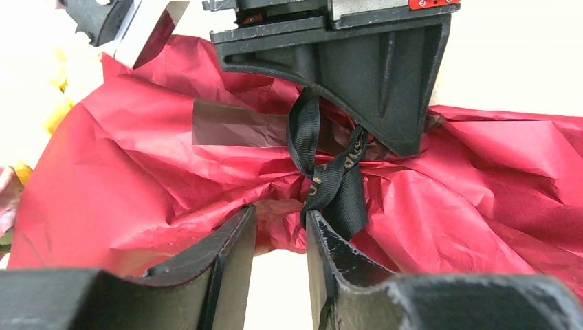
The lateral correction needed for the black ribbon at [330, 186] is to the right.
